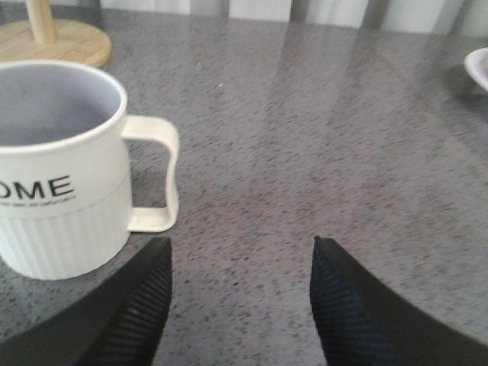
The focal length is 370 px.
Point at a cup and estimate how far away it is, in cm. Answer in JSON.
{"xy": [69, 215], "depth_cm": 18.1}
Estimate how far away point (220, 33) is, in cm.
52.2
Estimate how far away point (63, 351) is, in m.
0.058
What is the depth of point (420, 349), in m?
0.061
